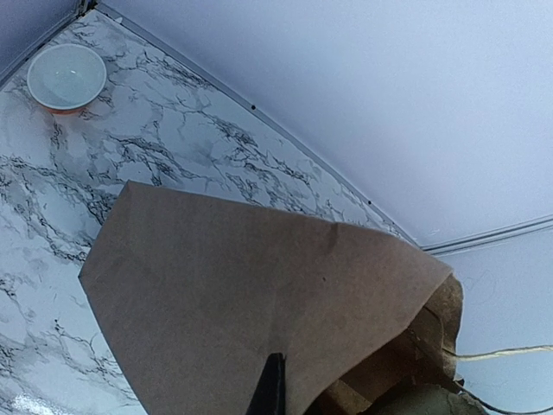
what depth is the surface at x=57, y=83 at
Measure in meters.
0.310
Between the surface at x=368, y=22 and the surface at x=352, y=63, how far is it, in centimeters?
8.6
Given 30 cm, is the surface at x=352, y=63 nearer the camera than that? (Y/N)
N.
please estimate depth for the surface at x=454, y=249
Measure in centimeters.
86.1
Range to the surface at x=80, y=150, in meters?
0.340
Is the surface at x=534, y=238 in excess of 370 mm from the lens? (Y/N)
Y.
